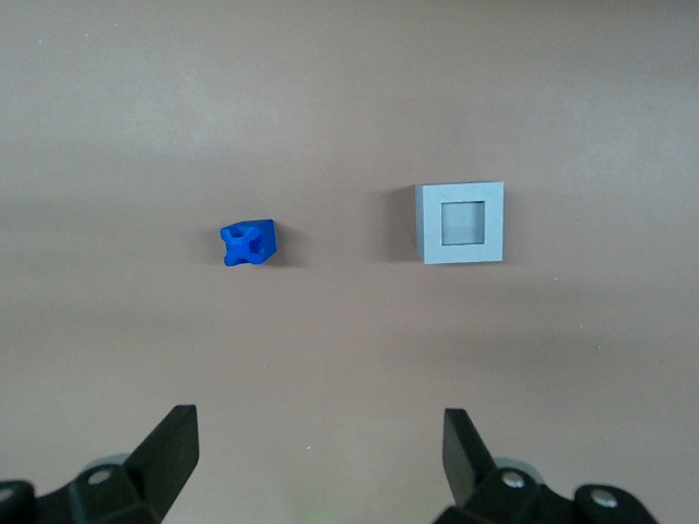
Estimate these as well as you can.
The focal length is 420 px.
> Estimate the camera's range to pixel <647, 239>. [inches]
approx. 21.8 inches
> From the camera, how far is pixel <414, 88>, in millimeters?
approx. 523 millimeters
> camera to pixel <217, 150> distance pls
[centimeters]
approx. 54.4 centimeters
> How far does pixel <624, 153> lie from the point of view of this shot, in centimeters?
approx. 53.3 centimeters
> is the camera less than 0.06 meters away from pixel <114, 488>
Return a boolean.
false
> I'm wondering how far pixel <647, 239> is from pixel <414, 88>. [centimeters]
approx. 36.6 centimeters
